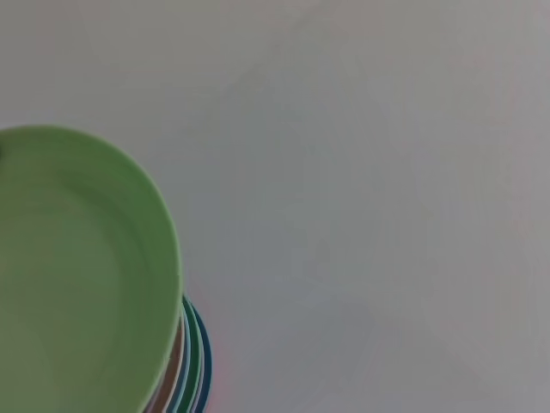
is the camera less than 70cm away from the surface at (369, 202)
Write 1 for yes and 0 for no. 1
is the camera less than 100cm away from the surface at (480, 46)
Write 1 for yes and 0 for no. 1
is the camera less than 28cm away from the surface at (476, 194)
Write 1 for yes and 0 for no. 0
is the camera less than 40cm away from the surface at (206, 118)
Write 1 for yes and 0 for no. 0
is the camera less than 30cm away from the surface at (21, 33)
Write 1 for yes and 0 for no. 0
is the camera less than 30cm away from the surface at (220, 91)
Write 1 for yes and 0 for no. 0
